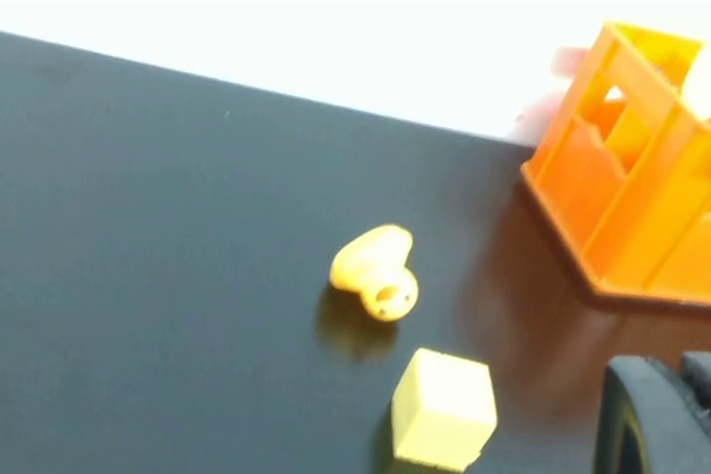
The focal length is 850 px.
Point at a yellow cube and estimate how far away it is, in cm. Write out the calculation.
Pixel: (443, 401)
Edge pixels: (431, 465), (458, 357)
Span in the image = √((458 - 431)² + (465 - 357)²) = 111 px
Physical span ≈ 5.2 cm
Distance = focal length × physical span / span in the image = 850 × 5.2 / 111 = 39.8 cm
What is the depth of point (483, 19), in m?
0.62
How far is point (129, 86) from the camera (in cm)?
60.1
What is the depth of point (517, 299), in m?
0.54
